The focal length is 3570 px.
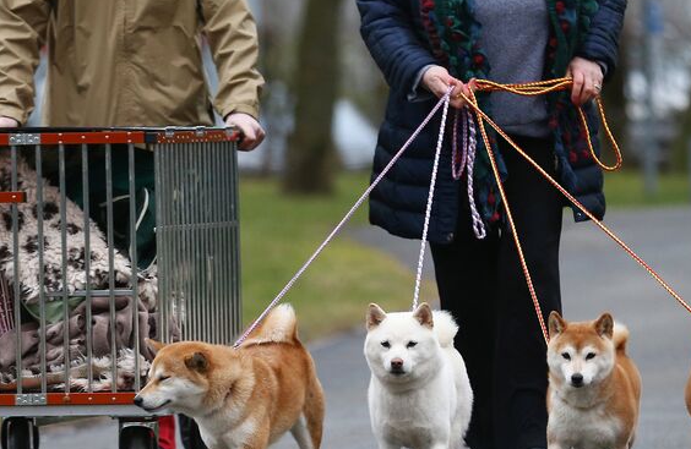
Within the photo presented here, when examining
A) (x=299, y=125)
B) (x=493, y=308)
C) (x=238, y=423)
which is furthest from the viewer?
(x=299, y=125)

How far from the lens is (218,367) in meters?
11.1

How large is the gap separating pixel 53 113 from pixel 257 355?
2506 mm

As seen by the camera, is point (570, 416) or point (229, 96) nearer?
point (570, 416)

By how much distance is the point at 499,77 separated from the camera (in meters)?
12.8

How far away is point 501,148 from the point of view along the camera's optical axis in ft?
42.3

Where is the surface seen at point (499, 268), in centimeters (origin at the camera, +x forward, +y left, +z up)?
(1308, -56, -16)

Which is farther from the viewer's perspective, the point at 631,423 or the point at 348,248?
the point at 348,248

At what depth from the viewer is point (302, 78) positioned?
197ft

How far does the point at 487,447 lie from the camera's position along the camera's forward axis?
13.3 meters

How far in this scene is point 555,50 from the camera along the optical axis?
12.7 meters

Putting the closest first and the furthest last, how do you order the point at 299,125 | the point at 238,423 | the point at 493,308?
the point at 238,423 → the point at 493,308 → the point at 299,125

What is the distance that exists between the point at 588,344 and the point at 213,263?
2159 millimetres

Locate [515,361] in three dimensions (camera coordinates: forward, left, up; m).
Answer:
(12.91, -0.61, -0.50)

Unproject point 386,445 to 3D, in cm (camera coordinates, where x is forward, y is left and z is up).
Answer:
(1159, -13, -72)

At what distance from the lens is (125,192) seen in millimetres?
12713

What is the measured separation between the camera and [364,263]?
3490 cm

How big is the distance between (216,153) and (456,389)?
153cm

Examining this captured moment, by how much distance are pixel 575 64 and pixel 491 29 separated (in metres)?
0.32

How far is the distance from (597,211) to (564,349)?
1816mm

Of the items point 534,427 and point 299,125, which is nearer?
point 534,427

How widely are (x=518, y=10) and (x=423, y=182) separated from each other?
2.40 feet

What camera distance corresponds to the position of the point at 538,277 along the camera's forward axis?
1299cm
